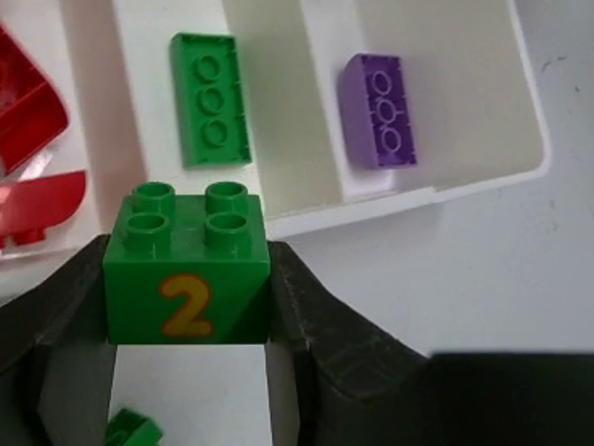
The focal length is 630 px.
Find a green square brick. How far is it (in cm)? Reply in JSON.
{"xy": [185, 266], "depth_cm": 11.8}
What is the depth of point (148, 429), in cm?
24.8
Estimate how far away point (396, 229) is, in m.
0.364
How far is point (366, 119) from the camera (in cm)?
33.7
